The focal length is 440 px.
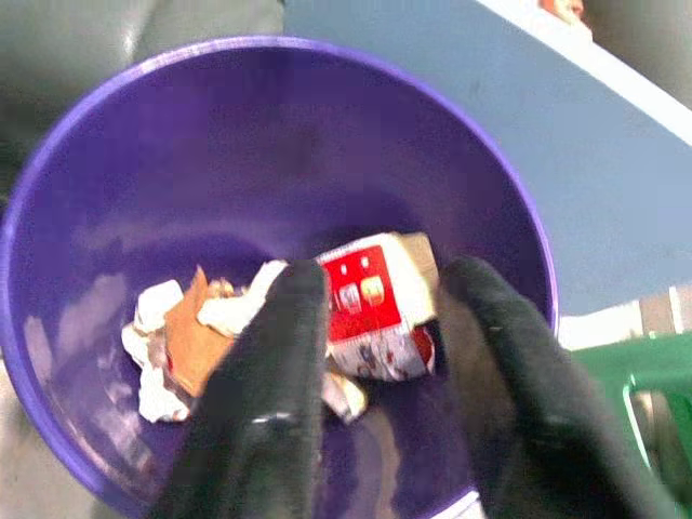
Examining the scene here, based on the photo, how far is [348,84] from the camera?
29.0 centimetres

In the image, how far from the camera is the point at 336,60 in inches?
10.87

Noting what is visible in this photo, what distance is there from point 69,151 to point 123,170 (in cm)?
4.6

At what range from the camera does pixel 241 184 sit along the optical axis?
0.361 m

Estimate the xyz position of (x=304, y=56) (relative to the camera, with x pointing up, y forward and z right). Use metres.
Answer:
(0.123, 0.273, -0.025)

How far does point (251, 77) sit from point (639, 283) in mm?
338

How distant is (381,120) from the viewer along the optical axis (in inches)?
12.14

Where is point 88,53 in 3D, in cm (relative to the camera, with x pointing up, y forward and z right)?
(21.3, 46.6, -27.3)

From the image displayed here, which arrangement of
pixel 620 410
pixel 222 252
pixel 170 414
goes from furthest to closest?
pixel 620 410 → pixel 222 252 → pixel 170 414

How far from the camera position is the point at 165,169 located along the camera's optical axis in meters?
0.296

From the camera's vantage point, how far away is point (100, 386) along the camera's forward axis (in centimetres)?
28.3

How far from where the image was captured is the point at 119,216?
28.3 cm

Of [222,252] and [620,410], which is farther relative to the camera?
[620,410]

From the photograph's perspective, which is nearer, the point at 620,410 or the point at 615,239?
the point at 615,239

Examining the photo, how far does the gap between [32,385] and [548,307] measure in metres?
0.251

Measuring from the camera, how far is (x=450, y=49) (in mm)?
288

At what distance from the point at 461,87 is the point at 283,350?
0.285 metres

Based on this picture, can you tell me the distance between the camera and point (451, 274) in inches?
3.73

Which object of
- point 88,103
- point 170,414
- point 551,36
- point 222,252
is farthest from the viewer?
point 222,252

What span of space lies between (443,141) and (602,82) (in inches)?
3.93

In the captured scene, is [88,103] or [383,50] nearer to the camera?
[88,103]

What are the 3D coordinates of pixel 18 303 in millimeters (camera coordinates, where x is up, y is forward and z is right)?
(-21, 184, -137)

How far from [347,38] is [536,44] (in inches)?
5.04
